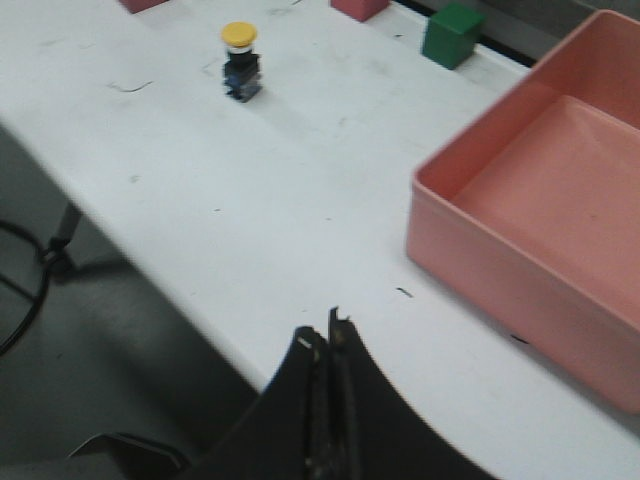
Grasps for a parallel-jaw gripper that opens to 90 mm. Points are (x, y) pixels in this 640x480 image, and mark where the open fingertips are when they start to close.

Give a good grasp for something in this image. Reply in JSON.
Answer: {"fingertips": [[214, 59], [268, 54]]}

